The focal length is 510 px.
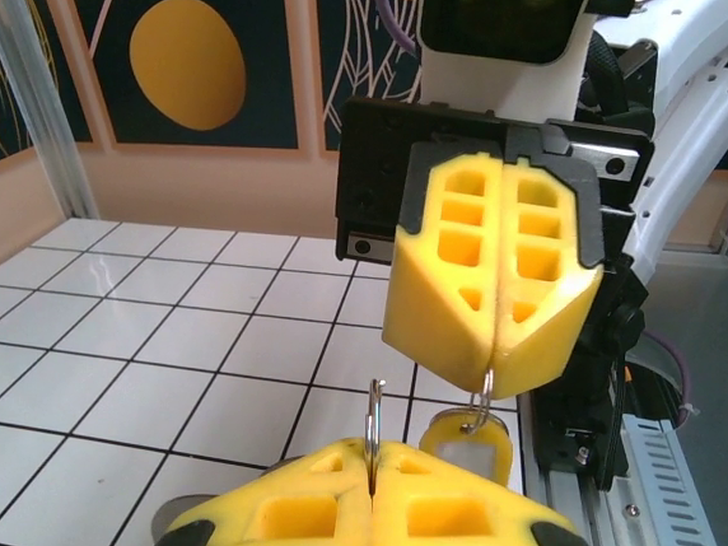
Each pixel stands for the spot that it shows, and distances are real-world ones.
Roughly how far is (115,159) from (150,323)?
0.381 meters

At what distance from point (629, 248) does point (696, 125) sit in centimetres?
10.3

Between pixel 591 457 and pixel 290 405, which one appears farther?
pixel 290 405

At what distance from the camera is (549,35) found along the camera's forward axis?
0.461ft

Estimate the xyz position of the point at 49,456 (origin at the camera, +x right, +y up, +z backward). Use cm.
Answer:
(-27.4, -16.0, -42.8)

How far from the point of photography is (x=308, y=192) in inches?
30.94

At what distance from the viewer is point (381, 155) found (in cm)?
16.6

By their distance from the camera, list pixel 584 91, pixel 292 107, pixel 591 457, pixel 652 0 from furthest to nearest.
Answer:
pixel 292 107, pixel 591 457, pixel 652 0, pixel 584 91

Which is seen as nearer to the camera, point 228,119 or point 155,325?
point 155,325

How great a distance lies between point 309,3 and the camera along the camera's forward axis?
2.124 ft

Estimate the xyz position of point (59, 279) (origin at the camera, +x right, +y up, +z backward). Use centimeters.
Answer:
(-40.9, -0.9, -66.7)

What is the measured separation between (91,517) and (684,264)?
72.5 cm

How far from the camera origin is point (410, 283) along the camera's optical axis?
12.0 centimetres

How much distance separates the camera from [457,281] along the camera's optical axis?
0.114 metres

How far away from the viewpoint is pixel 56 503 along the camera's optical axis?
1.279 ft

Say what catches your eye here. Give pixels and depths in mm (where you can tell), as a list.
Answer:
- keyring (374, 415)
- gold-coloured key (463, 439): 112 mm

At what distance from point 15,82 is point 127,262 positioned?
33.5cm

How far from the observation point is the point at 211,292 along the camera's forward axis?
634mm
